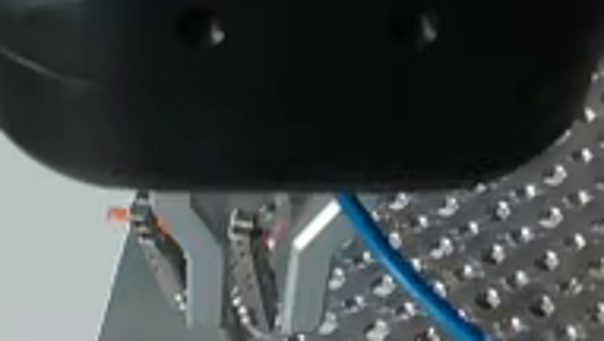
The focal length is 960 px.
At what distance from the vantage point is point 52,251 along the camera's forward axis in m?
0.411

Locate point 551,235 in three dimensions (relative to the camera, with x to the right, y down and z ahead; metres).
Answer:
(0.099, 0.027, 0.399)

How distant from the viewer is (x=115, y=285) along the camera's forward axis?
0.399 m

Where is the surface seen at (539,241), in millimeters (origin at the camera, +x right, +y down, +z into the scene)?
(94, 29, 399)

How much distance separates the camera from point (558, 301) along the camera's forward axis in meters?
0.384

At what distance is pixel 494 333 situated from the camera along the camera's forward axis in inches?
14.92

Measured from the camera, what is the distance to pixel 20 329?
39.2 centimetres

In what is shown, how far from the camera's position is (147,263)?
0.404 meters

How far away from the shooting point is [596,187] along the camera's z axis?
409mm

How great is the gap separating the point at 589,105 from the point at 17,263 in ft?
0.832

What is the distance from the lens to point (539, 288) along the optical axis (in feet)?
1.271

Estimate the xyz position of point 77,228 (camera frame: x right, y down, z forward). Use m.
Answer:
(-0.099, 0.025, 0.416)

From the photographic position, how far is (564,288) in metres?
0.389
